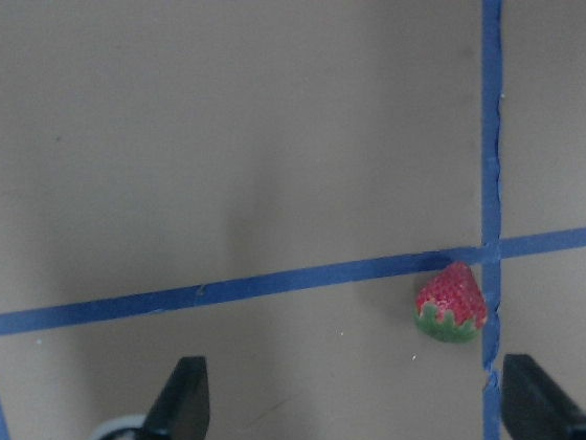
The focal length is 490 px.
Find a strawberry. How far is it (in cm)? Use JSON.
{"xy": [450, 303], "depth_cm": 21.0}
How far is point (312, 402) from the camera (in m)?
0.243
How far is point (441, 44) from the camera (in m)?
0.210
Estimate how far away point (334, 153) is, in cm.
21.5
